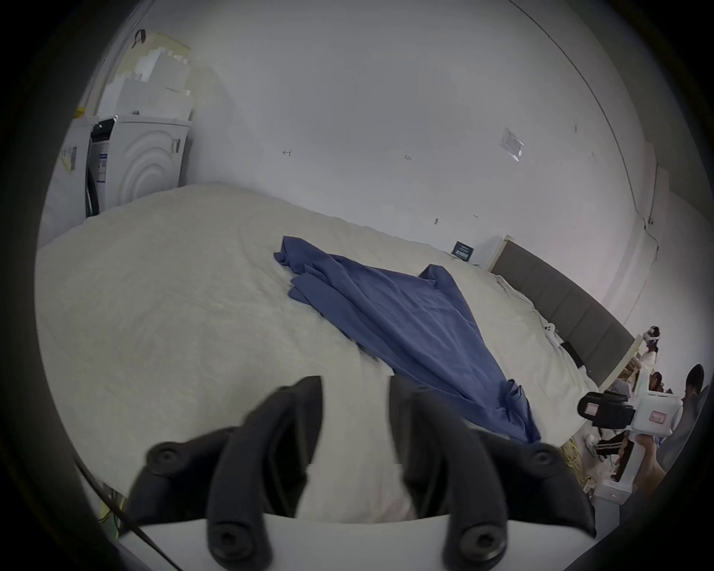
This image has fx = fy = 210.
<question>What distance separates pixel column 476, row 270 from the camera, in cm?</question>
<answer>Depth: 121 centimetres.</answer>
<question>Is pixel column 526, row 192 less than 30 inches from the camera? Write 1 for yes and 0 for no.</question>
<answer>0</answer>
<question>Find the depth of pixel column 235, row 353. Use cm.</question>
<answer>About 24 centimetres from the camera.</answer>
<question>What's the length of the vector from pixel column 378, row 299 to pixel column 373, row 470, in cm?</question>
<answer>Close to 35 centimetres.</answer>
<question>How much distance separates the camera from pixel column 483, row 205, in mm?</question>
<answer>Depth: 1238 millimetres.</answer>
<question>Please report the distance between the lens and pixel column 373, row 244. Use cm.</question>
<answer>Estimated at 87 centimetres.</answer>
